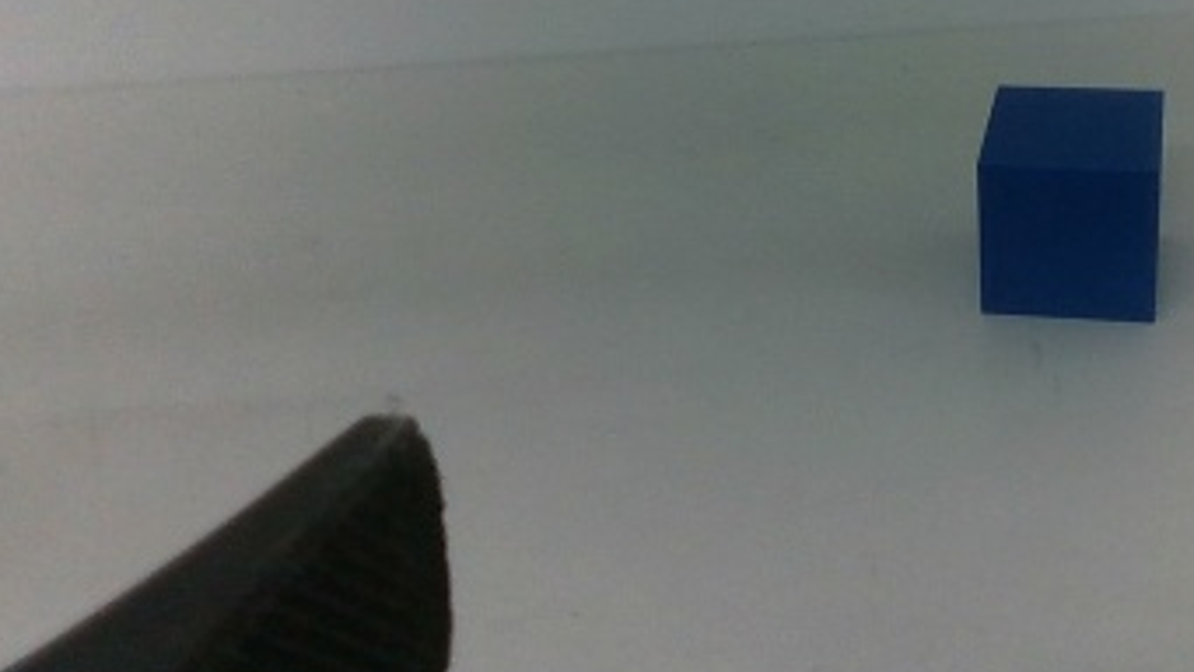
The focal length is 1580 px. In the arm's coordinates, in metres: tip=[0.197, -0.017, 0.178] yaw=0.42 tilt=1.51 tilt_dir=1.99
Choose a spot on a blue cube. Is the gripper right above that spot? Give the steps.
Blue cube: at (1073, 201)
Where the gripper would land: below the picture
Offset right in the picture: about 0.051 m
Offset up in the picture: about 0.300 m
Picture right, in the arm's axes = (cos(yaw), sin(yaw)) = (cos(0.42), sin(0.42)) = (0.913, 0.408)
Picture up, in the arm's axes = (-sin(yaw), cos(yaw)) = (-0.408, 0.913)
Move = offset right * picture right + offset up * picture up = 0.051 * (0.913, 0.408) + 0.300 * (-0.408, 0.913) = (-0.076, 0.295) m
Goal = tip + move = (0.197, -0.017) + (-0.076, 0.295) = (0.121, 0.278) m
Distance to move = sqrt((-0.076)^2 + 0.295^2) = 0.305 m
Lined up (within 0.02 m)? 0.305 >= 0.02, so no
